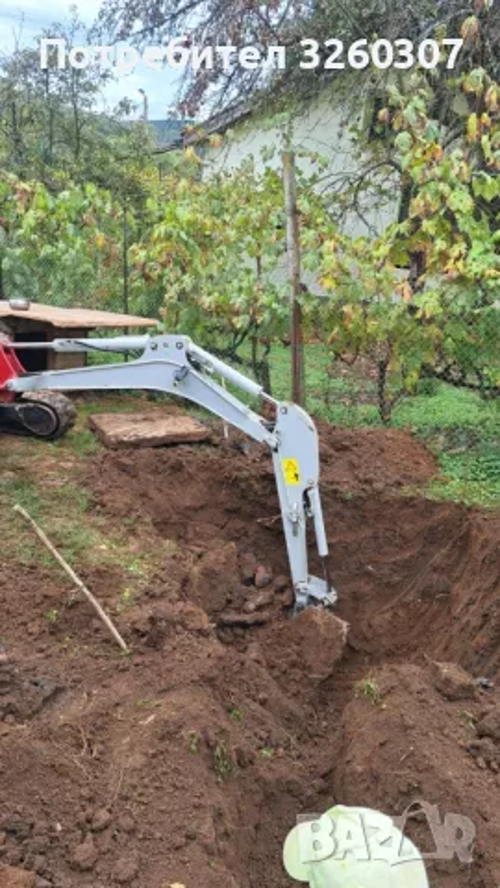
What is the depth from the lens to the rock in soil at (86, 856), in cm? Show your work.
Edge pixels: (88, 835), (88, 871)
Physical span across the view ≈ 11.8 cm
Apparent span = 871 − 835 = 36 px
Focal length ≈ 870 px
Distance = focal length × physical span ÷ apparent span = 870 × 11.8 ÷ 36 = 285.2 cm
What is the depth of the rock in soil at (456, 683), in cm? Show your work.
Edge pixels: (432, 681), (474, 681)
Physical span across the view ≈ 19.1 cm
Apparent span = 474 − 432 = 42 px
Distance = focal length × physical span ÷ apparent span = 870 × 19.1 ÷ 42 = 395.6 cm
